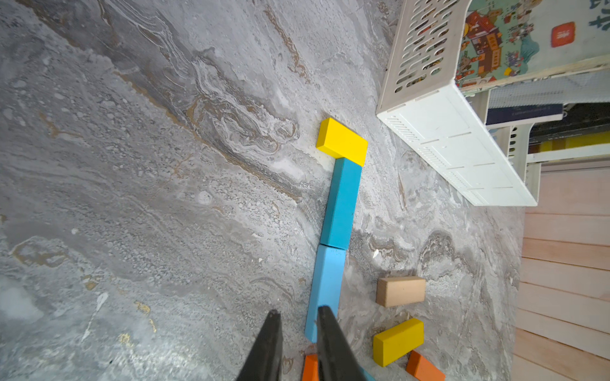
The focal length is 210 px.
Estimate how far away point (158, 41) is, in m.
0.155
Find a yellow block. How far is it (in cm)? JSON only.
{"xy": [340, 143], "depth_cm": 22.5}
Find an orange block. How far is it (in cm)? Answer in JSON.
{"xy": [420, 368], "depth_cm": 30.1}
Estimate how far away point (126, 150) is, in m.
0.144
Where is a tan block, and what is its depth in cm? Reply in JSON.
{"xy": [401, 290], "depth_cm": 27.8}
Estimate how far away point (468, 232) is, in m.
0.415
